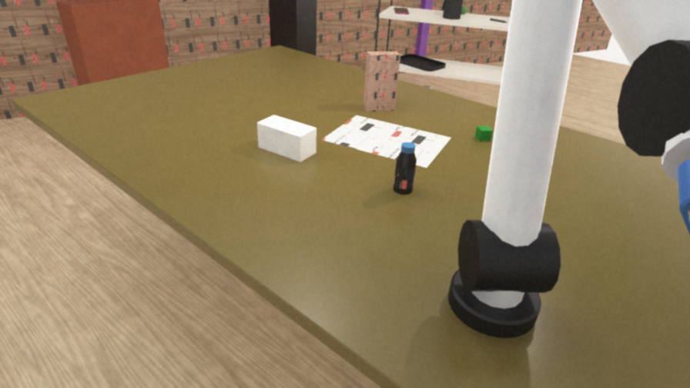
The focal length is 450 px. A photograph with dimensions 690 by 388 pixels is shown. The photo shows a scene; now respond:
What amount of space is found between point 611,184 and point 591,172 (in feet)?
0.195

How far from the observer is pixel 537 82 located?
550 millimetres

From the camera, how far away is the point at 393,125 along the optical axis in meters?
1.321

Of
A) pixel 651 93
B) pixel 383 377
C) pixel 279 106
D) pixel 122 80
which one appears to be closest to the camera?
pixel 651 93

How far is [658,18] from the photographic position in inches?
16.16

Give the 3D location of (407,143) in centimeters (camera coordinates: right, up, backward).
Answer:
(13.3, 10.7, -95.8)

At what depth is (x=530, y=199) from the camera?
59.5 centimetres

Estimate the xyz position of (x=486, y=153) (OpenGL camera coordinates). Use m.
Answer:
(0.372, 0.106, -1.189)

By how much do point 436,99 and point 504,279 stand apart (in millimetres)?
1019

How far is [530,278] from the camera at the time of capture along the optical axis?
617 millimetres

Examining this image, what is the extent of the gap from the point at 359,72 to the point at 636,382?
1.406 m

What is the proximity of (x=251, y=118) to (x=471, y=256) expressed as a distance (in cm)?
87.7

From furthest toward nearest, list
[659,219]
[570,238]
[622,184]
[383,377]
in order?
[622,184] → [659,219] → [570,238] → [383,377]

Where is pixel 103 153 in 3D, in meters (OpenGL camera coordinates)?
(-0.585, 0.098, -1.096)

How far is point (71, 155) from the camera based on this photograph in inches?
95.41

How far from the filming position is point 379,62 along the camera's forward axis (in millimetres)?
1335

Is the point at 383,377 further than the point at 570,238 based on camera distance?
No

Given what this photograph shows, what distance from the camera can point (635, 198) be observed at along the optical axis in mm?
1024

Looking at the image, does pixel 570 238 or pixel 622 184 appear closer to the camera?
pixel 570 238

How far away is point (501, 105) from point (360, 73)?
122.4 centimetres

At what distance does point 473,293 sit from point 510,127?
26.0 centimetres

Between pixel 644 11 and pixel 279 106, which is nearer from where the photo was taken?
pixel 644 11

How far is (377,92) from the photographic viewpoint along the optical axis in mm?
1383
